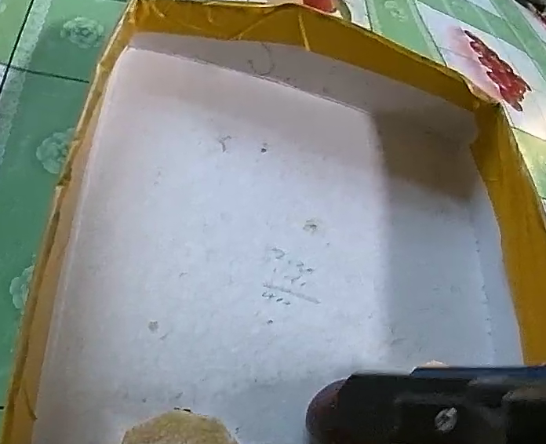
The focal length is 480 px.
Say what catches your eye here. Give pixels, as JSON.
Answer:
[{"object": "dark purple grape", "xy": [339, 434]}]

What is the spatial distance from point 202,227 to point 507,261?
13.9 centimetres

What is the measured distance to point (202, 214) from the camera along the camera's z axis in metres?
0.178

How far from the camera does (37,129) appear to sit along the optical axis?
0.559ft

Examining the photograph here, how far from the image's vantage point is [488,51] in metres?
0.375

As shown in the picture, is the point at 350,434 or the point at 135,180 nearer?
the point at 350,434

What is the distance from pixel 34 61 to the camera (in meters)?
0.182

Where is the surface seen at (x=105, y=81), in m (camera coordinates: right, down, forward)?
(-0.060, -0.056, 0.173)

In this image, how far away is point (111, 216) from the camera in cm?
16.4

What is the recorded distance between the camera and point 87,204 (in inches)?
6.40

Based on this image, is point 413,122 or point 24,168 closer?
point 24,168

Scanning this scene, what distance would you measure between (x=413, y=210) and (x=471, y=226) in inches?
1.51

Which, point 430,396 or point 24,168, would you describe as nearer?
point 430,396

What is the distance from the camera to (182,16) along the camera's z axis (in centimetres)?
19.5

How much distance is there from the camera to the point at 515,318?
0.639ft

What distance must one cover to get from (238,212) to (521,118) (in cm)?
26.2

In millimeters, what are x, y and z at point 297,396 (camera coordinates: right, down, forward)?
(9, 58, 157)

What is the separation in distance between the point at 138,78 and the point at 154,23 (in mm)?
27
